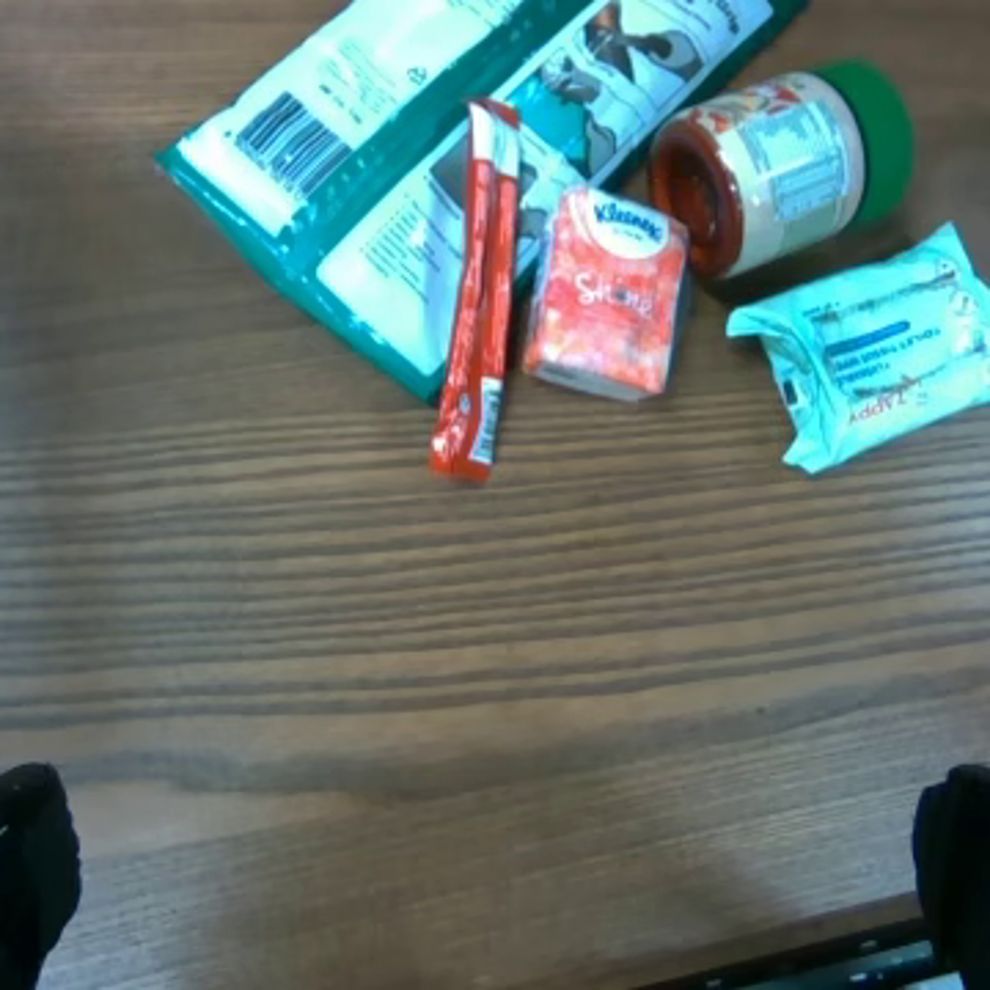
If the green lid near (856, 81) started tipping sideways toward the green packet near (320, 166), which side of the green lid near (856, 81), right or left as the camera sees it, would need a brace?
Left
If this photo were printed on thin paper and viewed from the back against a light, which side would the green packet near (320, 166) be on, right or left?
Right
